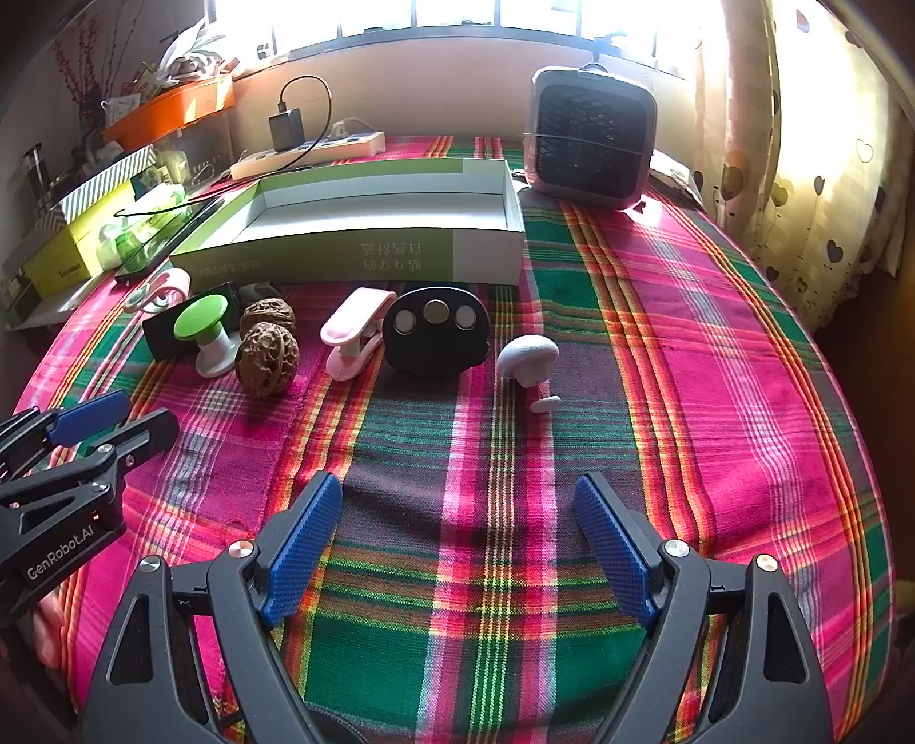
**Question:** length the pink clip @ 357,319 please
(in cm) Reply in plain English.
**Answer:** Lengthwise, the pink clip @ 357,319 comes in at around 4.5 cm.

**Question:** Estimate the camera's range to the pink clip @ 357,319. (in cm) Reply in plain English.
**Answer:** The pink clip @ 357,319 lies at roughly 14.5 cm from the camera.

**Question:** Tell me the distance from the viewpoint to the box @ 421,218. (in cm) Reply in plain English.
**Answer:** The box @ 421,218 is at a depth of 25.5 cm.

